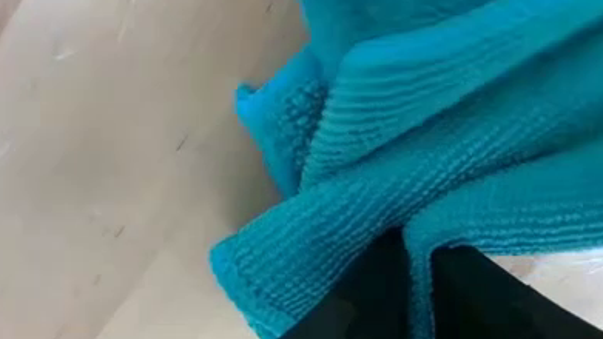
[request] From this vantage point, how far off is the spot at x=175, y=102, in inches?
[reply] 4.1 in
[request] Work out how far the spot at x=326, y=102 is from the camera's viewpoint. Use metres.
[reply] 0.104 m
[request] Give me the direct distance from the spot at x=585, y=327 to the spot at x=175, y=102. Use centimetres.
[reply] 8.4 cm
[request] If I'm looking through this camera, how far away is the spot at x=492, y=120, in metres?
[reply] 0.095 m
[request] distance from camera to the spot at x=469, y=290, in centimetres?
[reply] 7.2 cm
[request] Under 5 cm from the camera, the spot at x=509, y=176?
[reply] no
